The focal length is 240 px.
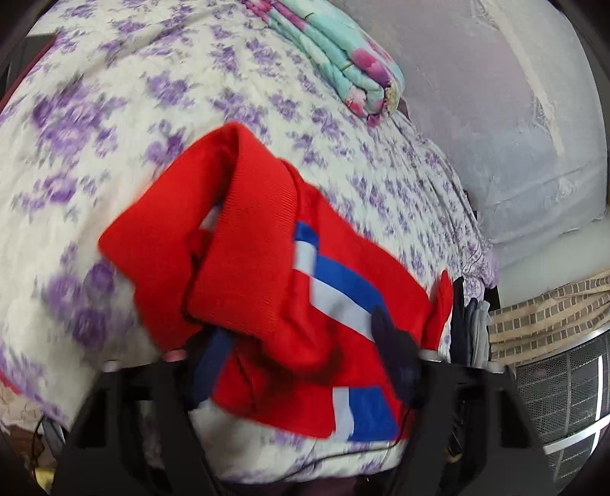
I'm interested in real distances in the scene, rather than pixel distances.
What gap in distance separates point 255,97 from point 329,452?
370 mm

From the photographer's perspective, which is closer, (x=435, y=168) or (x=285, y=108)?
(x=285, y=108)

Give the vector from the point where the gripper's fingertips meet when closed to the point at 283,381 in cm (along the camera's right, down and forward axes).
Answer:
(-1.3, 5.0, 0.4)

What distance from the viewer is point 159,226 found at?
10.4 cm

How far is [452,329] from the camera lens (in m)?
0.536

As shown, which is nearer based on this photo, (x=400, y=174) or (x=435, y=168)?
(x=400, y=174)

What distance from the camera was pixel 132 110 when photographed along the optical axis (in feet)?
0.357

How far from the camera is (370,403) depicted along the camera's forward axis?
19.8 cm

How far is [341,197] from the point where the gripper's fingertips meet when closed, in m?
0.165

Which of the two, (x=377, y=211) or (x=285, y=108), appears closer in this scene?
(x=285, y=108)

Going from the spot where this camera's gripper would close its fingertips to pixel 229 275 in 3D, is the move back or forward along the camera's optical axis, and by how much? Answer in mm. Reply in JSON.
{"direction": "back", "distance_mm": 32}

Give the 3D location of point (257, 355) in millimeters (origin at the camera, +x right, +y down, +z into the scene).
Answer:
(-27, 62, 128)

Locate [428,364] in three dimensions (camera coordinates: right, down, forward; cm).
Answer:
(4.7, 4.3, 7.2)

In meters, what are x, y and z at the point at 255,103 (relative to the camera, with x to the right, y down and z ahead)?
(-0.051, -0.157, 0.210)

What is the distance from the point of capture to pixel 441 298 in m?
0.399

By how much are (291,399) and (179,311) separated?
3.66 inches

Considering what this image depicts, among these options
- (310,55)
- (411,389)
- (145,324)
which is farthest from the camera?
(310,55)

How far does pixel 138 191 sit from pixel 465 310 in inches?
31.53

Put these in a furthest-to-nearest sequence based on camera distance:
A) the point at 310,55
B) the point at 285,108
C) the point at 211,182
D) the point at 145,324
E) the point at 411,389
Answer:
the point at 310,55
the point at 285,108
the point at 211,182
the point at 145,324
the point at 411,389

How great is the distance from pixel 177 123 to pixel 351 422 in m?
0.292

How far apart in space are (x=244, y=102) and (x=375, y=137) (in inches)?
13.13

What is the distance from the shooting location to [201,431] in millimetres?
94

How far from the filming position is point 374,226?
0.336 metres

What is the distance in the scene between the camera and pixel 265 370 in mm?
128

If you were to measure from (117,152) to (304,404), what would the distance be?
20.7cm

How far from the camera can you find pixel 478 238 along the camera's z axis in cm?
83.2

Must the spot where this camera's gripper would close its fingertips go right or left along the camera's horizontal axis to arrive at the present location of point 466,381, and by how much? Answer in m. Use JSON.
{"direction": "right", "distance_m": 0.059}
